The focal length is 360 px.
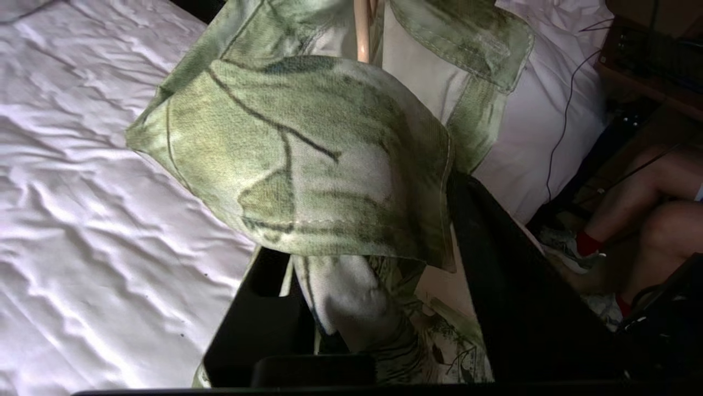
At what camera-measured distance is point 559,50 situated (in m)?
1.119

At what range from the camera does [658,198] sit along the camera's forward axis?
1.102m

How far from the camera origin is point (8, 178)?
454 millimetres

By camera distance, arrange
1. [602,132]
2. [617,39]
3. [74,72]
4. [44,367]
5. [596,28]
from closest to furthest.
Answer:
[44,367] < [74,72] < [617,39] < [602,132] < [596,28]

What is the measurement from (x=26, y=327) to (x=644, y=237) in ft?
4.118

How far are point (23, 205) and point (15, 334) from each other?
172mm

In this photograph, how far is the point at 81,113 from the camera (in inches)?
21.92

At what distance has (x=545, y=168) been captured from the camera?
1065 millimetres

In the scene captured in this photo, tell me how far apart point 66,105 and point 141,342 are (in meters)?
0.427

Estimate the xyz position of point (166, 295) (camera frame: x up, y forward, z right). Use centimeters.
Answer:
(-10.5, 40.6, -21.4)

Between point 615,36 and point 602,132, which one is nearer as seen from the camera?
point 615,36

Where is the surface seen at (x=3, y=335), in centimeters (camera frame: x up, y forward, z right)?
(-12.9, 34.7, -34.2)

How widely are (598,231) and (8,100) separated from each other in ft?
5.291

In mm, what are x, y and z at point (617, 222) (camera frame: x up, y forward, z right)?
(-63, 1200, 912)

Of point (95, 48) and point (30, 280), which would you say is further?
point (95, 48)

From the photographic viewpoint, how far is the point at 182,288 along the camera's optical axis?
0.417 m

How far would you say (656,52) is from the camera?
886mm

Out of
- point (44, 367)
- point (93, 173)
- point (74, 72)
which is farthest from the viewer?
point (74, 72)

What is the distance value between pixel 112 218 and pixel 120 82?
0.305 meters

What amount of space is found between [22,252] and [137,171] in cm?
16.0

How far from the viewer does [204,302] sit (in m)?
0.411

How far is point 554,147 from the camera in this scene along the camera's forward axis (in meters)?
1.031
